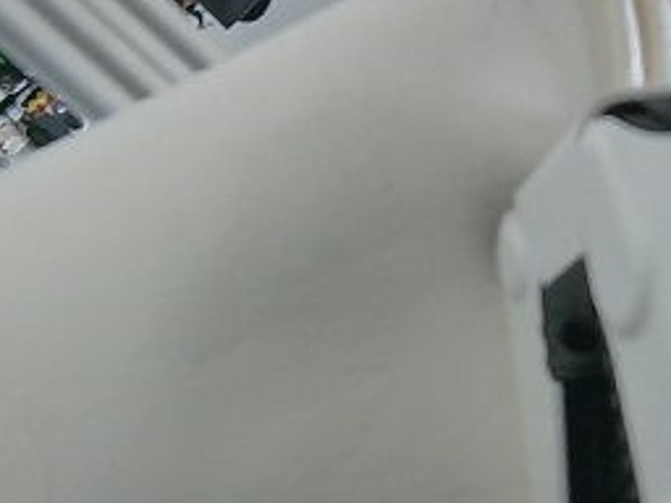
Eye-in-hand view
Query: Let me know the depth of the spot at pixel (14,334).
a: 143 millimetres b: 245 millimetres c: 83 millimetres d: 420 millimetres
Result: a
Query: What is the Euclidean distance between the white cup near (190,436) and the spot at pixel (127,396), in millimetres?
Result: 9 millimetres
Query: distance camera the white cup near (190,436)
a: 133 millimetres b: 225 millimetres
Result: a
